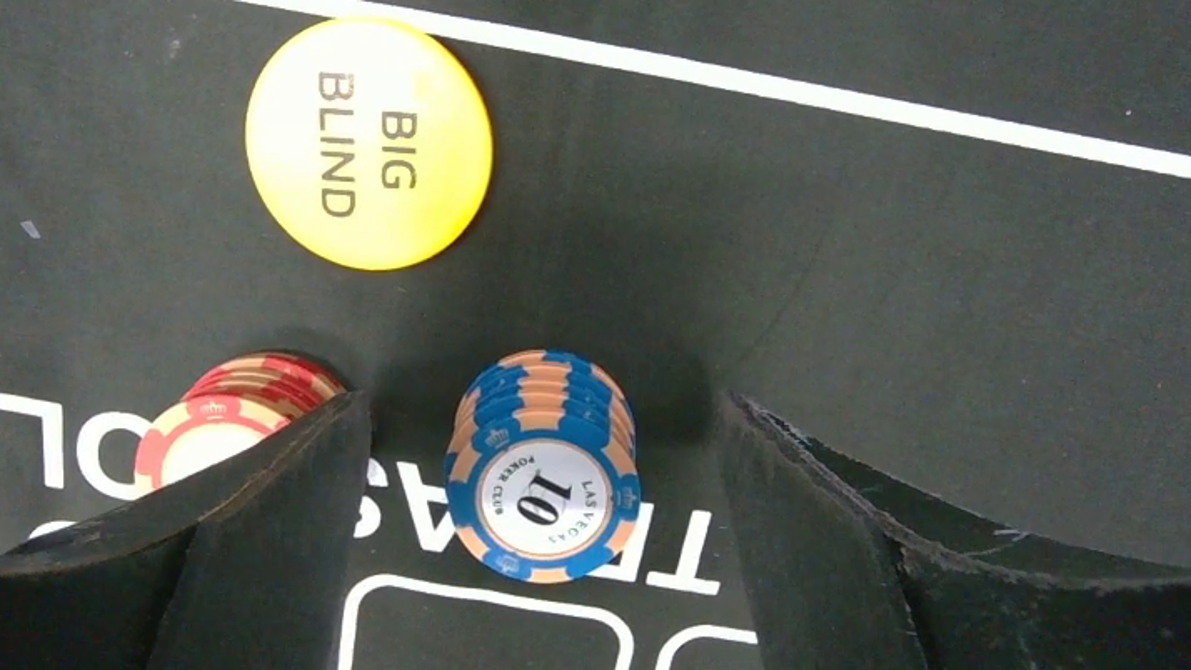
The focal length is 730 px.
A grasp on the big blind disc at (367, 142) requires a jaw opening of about 4.8 cm.
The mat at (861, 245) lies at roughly 14.9 cm from the camera.
